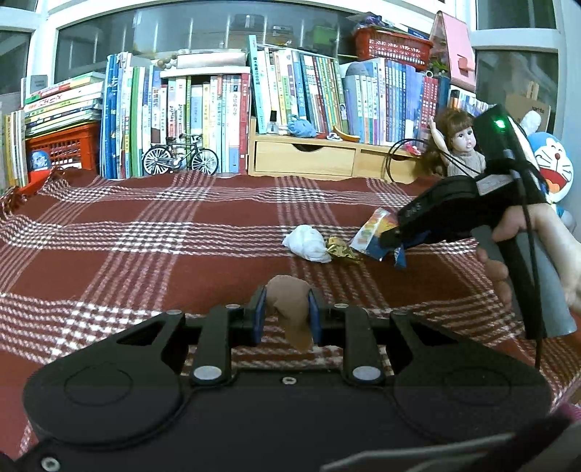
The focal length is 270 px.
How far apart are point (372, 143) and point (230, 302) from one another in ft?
1.810

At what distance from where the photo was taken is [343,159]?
0.617 metres

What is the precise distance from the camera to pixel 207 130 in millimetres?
576

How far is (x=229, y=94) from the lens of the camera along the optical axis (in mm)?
540

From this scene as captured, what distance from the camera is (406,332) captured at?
2.98 inches

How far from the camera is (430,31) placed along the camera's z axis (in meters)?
0.589

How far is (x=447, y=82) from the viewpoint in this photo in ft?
1.865

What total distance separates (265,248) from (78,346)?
0.220 metres

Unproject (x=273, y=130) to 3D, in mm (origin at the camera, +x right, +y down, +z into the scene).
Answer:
(-35, -228, 602)

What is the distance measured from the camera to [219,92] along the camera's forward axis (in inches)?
21.15

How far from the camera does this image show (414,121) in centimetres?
63.8

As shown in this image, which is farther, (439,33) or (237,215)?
(439,33)

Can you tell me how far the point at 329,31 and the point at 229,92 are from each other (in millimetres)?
469

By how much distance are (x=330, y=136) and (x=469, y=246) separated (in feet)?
1.328

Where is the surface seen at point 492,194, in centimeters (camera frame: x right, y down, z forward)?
(15.1, -2.6, 15.9)

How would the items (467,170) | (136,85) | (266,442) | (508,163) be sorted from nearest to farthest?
1. (266,442)
2. (508,163)
3. (136,85)
4. (467,170)

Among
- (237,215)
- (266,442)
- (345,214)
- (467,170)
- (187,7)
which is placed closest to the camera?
(266,442)

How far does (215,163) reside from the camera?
58.9 cm

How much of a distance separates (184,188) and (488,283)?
1.620ft

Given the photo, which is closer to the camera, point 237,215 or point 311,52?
point 237,215

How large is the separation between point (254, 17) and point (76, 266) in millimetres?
843

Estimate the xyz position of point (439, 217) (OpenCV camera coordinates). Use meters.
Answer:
(0.122, -0.010, 0.197)

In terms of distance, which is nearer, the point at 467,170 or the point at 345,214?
the point at 345,214
